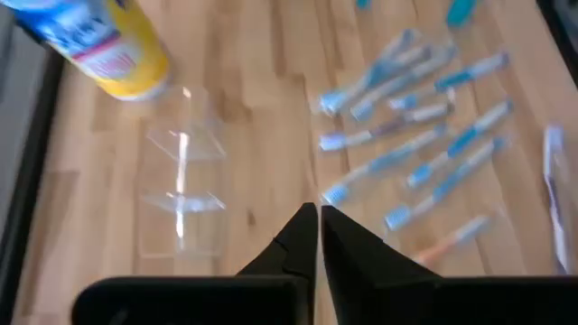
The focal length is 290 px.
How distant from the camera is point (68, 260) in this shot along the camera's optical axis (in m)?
0.366

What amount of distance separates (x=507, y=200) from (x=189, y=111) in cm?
43.7

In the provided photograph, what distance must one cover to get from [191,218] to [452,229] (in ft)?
1.067

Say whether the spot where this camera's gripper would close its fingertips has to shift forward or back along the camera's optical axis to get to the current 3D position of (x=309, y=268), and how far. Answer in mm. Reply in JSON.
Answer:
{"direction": "back", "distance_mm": 48}

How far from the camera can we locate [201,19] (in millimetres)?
468

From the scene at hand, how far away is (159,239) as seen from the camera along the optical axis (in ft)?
1.209

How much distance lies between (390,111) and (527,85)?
20.0 centimetres

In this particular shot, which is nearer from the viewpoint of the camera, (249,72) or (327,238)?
(327,238)

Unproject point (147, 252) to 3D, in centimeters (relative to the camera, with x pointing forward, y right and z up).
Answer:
(36.4, -18.1, -10.9)

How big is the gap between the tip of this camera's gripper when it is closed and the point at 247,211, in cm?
27.4

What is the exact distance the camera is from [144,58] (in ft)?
1.208

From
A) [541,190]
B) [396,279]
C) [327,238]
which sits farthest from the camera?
[541,190]

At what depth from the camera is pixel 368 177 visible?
379 millimetres

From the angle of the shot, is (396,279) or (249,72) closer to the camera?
(396,279)

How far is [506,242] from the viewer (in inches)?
13.48

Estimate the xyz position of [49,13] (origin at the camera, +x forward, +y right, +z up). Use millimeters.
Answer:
(266, -223, 139)

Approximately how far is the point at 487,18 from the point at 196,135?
1.570ft

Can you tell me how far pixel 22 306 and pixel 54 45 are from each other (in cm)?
30.9

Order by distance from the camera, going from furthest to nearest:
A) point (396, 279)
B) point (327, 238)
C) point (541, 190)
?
point (541, 190)
point (327, 238)
point (396, 279)

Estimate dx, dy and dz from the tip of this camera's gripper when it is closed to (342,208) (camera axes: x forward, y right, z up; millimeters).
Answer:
(255, 53, -35)

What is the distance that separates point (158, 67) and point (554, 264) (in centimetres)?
54.5

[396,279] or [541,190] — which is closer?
[396,279]

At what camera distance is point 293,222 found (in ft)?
0.288

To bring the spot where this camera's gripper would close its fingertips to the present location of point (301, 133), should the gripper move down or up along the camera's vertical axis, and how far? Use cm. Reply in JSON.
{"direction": "up", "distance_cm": 6.4}

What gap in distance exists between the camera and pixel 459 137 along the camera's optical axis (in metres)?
0.384

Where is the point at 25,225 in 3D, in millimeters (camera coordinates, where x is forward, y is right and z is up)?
(377, -347, -78)

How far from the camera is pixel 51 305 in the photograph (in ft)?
1.148
